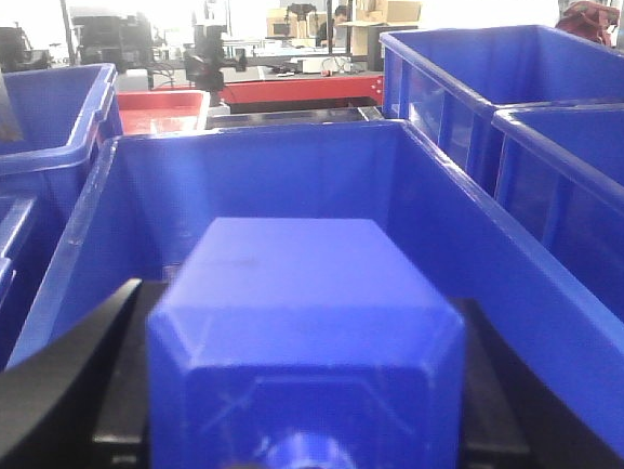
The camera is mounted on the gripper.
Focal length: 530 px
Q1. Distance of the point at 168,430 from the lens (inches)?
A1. The estimated depth of the point at 168,430 from the camera is 2.8 inches.

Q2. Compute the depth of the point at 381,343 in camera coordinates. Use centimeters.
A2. From the viewpoint of this photo, the point at 381,343 is 7.2 centimeters away.

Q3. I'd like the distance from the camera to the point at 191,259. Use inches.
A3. From where the picture was taken, the point at 191,259 is about 3.7 inches away.

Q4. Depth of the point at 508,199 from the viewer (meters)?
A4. The depth of the point at 508,199 is 0.656 meters.

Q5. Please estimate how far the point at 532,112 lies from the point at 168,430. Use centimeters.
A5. A string stretched from the point at 532,112 to the point at 168,430 would measure 66.4 centimeters.

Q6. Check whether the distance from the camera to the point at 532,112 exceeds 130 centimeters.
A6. No

